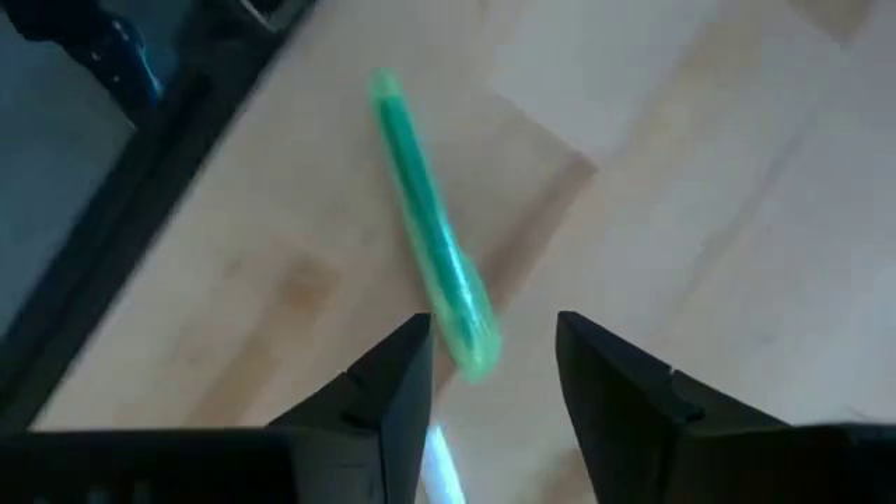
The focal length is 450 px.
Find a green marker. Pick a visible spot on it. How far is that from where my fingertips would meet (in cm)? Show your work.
Where the fingertips would meet: at (500, 329), depth: about 10.9 cm
Green marker: at (455, 289), depth: about 13.0 cm
Ahead = object depth - fingertip depth = 13.0 - 10.9 = 2.1 cm
Right of the fingertips: about -1.1 cm
Down from the fingertips: about -0.8 cm
Distance = sqrt(ahead^2 + right^2 + down^2) = sqrt(2.1^2 + (-1.1)^2 + (-0.8)^2) = 2.5 cm
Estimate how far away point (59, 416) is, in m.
0.133
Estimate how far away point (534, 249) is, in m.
0.131
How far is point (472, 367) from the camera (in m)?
0.133
